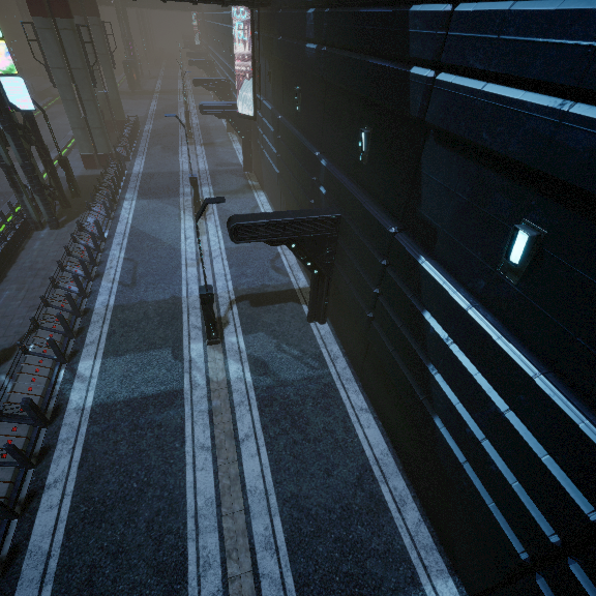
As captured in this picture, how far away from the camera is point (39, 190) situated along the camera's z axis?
674 inches

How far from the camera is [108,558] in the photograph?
766 centimetres

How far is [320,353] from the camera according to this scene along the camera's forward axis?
41.4 feet

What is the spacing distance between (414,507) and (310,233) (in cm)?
830

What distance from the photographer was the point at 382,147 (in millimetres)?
8191

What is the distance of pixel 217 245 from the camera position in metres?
18.0

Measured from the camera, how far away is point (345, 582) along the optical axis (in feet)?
24.8

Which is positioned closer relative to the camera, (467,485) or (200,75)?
(467,485)

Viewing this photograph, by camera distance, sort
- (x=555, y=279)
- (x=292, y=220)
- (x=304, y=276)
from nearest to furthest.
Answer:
(x=555, y=279)
(x=292, y=220)
(x=304, y=276)

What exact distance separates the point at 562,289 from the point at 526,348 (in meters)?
1.16

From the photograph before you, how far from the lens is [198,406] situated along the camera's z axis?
10674mm

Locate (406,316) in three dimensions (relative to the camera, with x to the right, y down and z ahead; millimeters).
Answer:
(2559, 424, 7852)

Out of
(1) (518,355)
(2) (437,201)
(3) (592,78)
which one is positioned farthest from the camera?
(2) (437,201)

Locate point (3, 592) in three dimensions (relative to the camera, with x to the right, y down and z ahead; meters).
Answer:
(-6.26, 6.25, 7.14)

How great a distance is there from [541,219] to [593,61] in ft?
5.93

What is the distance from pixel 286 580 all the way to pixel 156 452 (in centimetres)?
467

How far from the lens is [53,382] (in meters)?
10.9

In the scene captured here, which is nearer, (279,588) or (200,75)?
(279,588)

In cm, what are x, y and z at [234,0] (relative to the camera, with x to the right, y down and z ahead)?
(-286, -1334, 1463)

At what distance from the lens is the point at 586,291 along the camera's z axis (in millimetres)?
4164

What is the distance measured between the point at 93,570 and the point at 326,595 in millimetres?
5200

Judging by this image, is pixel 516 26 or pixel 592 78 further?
pixel 516 26

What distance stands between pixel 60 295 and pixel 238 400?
8.78m
